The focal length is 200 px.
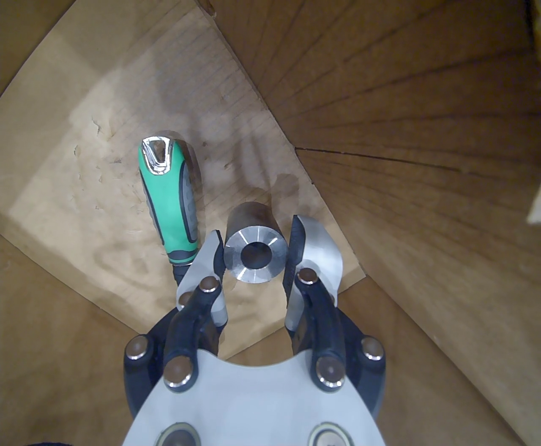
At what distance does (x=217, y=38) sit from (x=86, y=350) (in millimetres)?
235

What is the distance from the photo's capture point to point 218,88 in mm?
127

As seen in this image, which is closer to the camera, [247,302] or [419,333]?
[419,333]

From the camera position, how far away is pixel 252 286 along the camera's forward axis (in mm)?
194

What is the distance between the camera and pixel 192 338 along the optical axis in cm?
6.6

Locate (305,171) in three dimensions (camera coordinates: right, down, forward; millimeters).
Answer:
(34, -39, 157)

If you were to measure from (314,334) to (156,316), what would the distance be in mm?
181

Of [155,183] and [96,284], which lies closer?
[155,183]

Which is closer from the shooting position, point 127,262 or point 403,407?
point 403,407

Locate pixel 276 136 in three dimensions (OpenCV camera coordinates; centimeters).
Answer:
(1.1, -6.1, 14.4)

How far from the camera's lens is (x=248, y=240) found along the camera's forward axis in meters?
0.102

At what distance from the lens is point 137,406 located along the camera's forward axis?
0.055 metres

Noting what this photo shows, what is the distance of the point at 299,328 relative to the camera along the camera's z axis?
0.079 m

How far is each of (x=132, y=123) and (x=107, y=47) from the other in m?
0.044

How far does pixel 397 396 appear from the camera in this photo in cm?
12.3

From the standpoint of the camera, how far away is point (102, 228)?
156 mm

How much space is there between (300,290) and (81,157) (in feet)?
0.535
